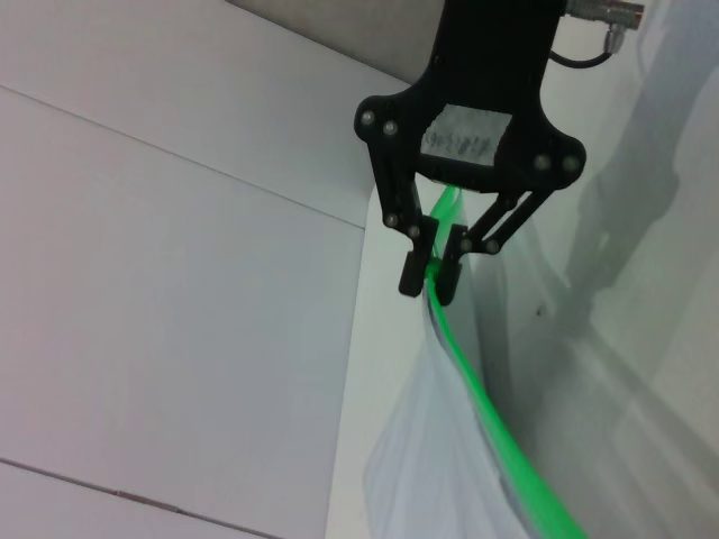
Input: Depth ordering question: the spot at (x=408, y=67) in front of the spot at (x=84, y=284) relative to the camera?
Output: No.
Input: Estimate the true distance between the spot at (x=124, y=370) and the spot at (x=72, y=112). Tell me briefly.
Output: About 29.3 centimeters.
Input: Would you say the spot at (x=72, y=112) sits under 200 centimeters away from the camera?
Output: Yes.
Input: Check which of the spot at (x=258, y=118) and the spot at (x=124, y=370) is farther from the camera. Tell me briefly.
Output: The spot at (x=258, y=118) is more distant.
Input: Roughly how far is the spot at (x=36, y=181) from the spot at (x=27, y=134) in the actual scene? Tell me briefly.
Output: Roughly 5.8 centimeters.
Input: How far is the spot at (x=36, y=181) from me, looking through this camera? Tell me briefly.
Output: Looks like 66.4 centimeters.
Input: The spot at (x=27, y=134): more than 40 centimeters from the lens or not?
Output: Yes.
